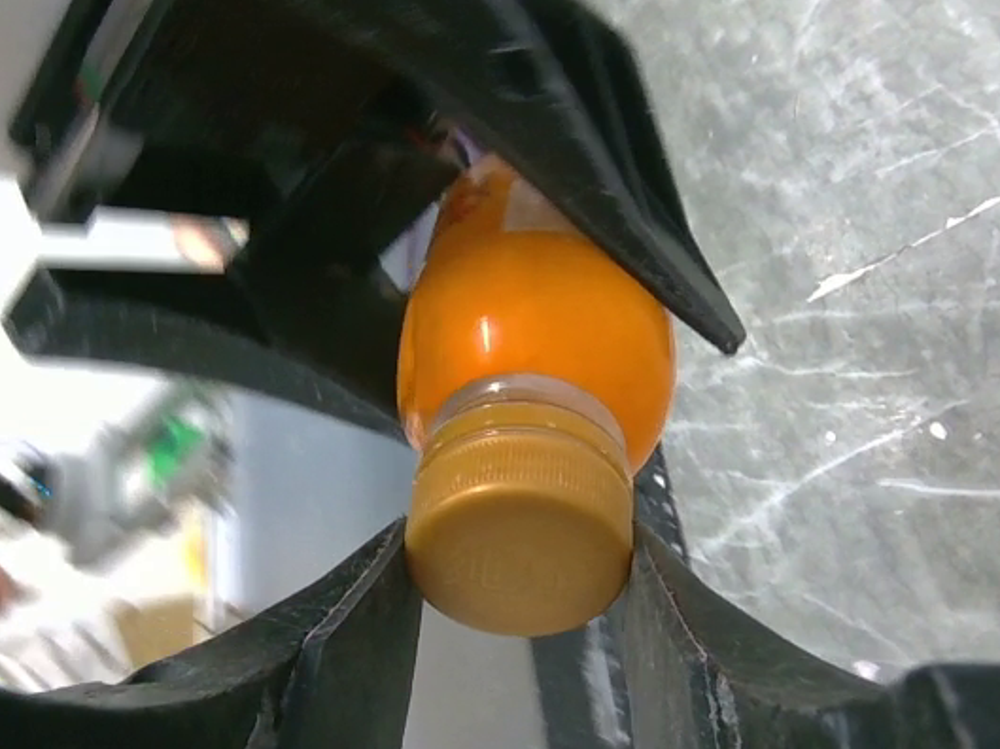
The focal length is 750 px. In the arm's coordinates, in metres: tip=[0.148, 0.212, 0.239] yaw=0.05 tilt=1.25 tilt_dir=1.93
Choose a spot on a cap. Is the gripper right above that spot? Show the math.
Cap: pixel (522, 496)
Spot straight below the gripper: (905, 590)
Offset right in the picture ~ 0.025 m (measured parallel to the ground, though from here the point appears left of the landing spot)
Offset up in the picture ~ 0.002 m
Picture right, in the arm's axes = (cos(yaw), sin(yaw)) = (cos(0.05), sin(0.05)) = (0.999, 0.050)
Picture up, in the arm's axes = (-sin(yaw), cos(yaw)) = (-0.050, 0.999)
Move = offset right * picture right + offset up * picture up = 0.025 * (0.999, 0.050) + 0.002 * (-0.050, 0.999) = (0.025, 0.003) m
Goal = tip + move = (0.148, 0.212) + (0.025, 0.003) = (0.173, 0.215) m
Length of the move = sqrt(0.025**2 + 0.003**2) = 0.025 m
Lined up (within 0.02 m)? 0.025 >= 0.02, so no
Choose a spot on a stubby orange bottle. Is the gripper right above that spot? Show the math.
Stubby orange bottle: pixel (535, 350)
Spot straight below the gripper: (905, 590)
Offset right in the picture ~ 0.015 m (measured parallel to the ground, though from here the point appears left of the landing spot)
Offset up in the picture ~ 0.032 m
Picture right, in the arm's axes = (cos(yaw), sin(yaw)) = (cos(0.05), sin(0.05)) = (0.999, 0.050)
Picture up, in the arm's axes = (-sin(yaw), cos(yaw)) = (-0.050, 0.999)
Move = offset right * picture right + offset up * picture up = 0.015 * (0.999, 0.050) + 0.032 * (-0.050, 0.999) = (0.013, 0.033) m
Goal = tip + move = (0.148, 0.212) + (0.013, 0.033) = (0.161, 0.245) m
Length of the move = sqrt(0.013**2 + 0.033**2) = 0.035 m
Lined up (within 0.02 m)? 0.035 >= 0.02, so no
